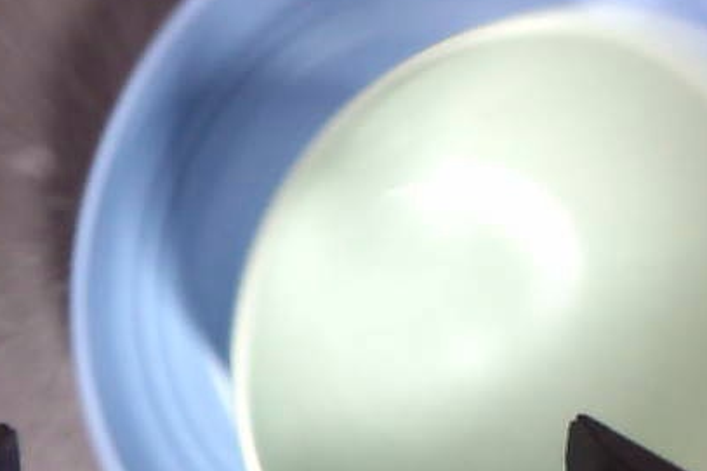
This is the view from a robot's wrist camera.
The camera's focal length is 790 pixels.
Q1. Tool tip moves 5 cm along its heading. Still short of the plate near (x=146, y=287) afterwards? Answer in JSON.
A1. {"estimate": true}

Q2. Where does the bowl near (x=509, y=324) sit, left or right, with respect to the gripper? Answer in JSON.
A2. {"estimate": "right"}

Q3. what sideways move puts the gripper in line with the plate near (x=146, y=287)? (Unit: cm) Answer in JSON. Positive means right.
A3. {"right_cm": -3.8}

